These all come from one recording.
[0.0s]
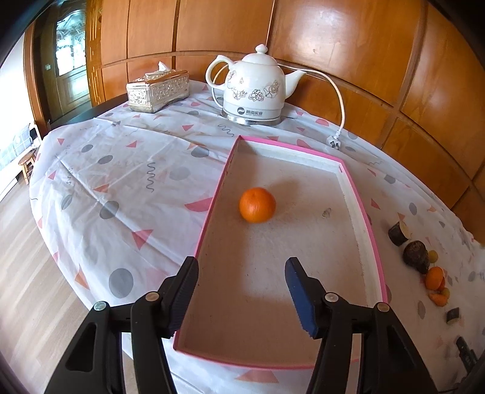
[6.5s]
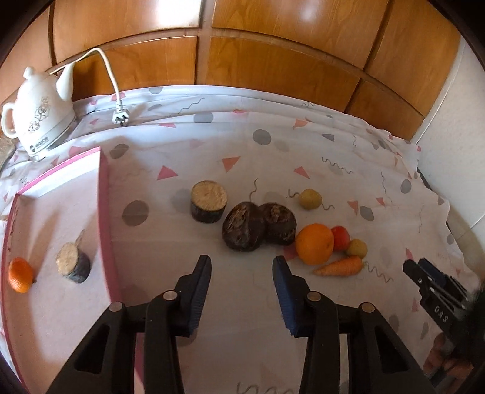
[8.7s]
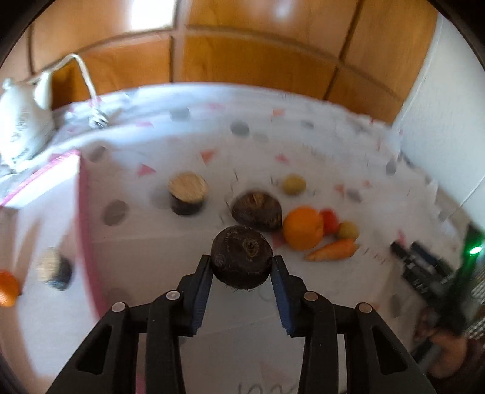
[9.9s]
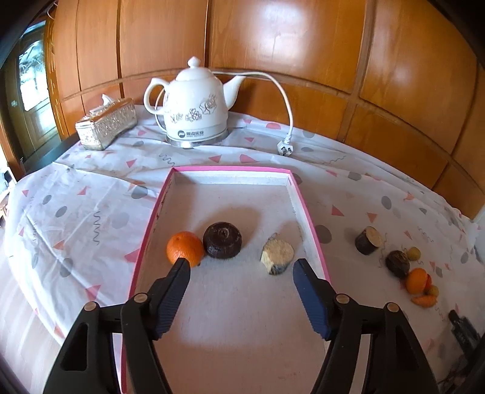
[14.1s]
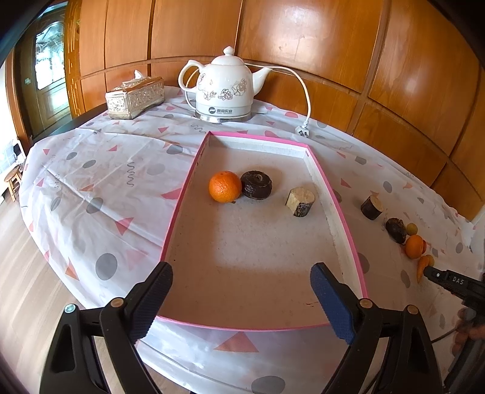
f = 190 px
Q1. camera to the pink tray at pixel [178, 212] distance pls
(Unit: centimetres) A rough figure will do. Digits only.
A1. 18

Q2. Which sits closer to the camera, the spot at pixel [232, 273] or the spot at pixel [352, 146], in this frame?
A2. spot at pixel [232, 273]

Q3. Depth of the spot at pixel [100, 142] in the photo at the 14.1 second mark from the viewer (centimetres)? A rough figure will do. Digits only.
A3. 32

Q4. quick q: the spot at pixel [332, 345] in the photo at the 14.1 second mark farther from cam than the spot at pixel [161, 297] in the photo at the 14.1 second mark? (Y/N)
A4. Y.

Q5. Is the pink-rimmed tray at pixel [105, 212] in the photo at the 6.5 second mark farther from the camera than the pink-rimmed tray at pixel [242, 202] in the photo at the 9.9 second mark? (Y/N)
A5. N.

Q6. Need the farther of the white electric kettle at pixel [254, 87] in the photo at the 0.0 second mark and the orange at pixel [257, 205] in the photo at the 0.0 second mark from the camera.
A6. white electric kettle

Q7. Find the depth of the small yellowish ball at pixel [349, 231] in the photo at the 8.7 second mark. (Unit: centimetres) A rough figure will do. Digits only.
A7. 18

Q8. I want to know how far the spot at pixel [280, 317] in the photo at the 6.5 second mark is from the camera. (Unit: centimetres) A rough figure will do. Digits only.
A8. 14

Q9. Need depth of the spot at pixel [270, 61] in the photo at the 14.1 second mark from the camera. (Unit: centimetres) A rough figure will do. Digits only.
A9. 39

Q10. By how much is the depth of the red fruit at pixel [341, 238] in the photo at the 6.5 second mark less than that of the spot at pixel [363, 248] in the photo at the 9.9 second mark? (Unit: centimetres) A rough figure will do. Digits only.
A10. 4

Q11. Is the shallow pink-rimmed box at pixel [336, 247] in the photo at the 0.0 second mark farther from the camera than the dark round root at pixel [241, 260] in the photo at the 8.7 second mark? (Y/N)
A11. Y.

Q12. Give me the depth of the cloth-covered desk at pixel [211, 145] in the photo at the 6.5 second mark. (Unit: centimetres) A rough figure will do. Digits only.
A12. 25

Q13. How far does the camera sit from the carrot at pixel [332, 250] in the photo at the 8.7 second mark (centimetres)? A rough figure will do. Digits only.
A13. 17

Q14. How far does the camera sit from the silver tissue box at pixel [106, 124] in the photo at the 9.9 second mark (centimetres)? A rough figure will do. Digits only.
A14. 36

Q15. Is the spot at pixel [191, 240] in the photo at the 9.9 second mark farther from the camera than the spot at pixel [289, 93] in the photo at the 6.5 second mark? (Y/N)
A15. N.

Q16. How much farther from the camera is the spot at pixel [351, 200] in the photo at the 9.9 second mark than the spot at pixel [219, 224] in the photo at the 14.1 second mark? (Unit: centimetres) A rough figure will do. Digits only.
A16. 9

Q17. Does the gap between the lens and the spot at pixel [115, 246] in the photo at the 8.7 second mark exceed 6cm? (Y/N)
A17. Y.

